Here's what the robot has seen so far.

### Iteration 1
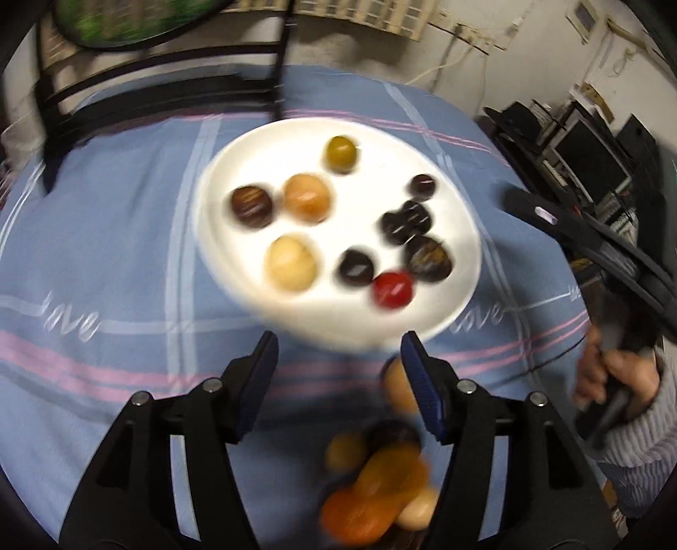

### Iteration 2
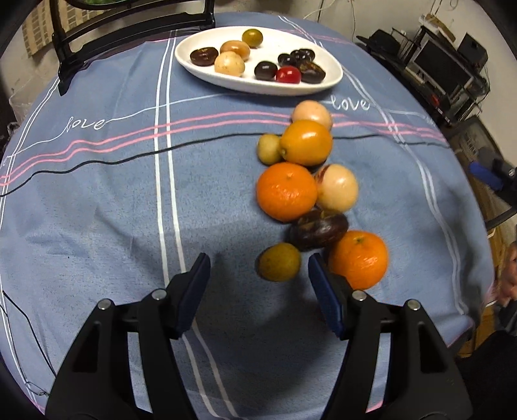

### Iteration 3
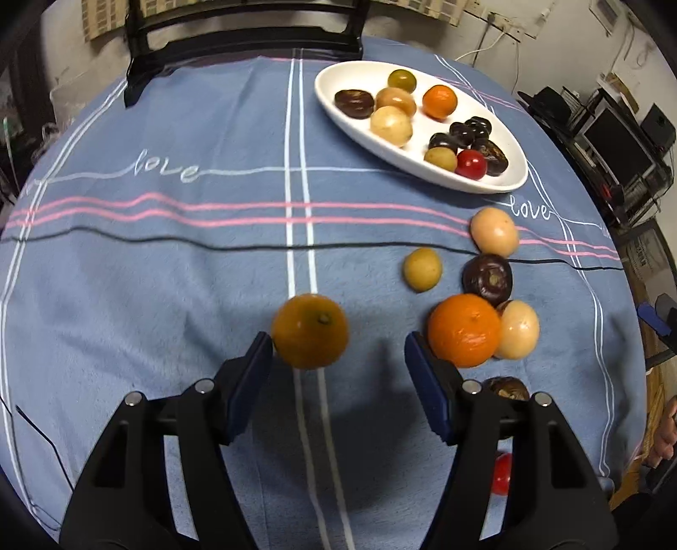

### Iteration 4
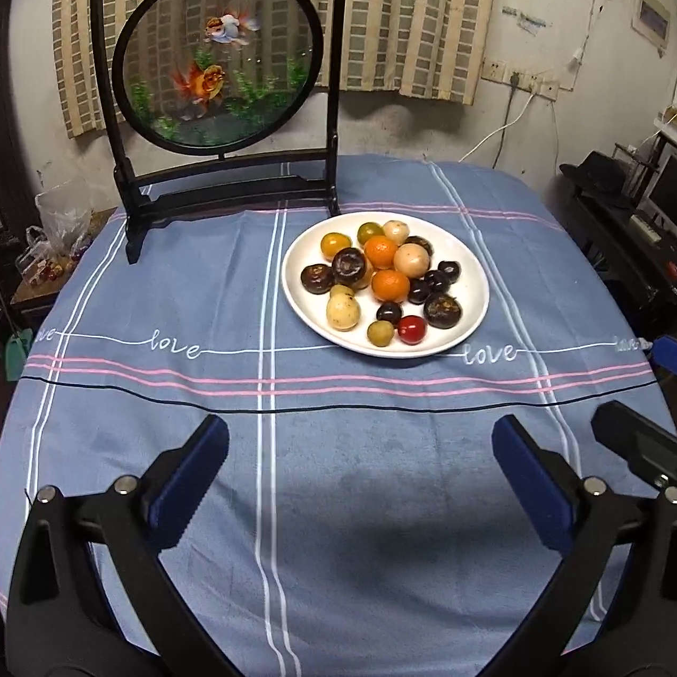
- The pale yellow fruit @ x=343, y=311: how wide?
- 0.036 m.
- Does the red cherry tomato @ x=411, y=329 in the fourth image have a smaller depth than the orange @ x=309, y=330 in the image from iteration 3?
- No.
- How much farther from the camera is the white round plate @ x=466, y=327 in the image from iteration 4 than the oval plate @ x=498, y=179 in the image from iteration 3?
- 0.131 m.
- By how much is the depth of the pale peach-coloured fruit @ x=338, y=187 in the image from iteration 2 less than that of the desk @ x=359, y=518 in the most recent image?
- 0.105 m.
